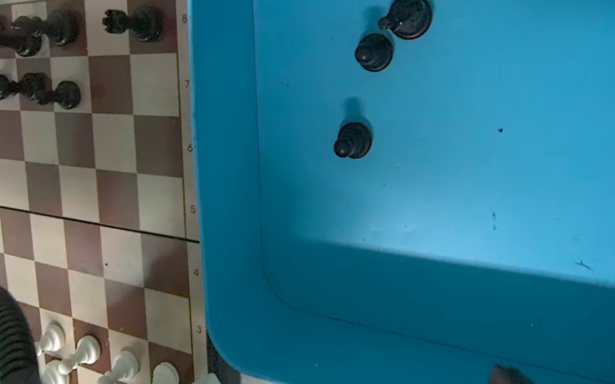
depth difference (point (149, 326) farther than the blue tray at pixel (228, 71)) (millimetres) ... 74
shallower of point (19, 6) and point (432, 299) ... point (432, 299)
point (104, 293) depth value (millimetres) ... 293
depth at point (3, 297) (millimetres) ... 154
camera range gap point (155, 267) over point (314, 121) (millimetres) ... 41
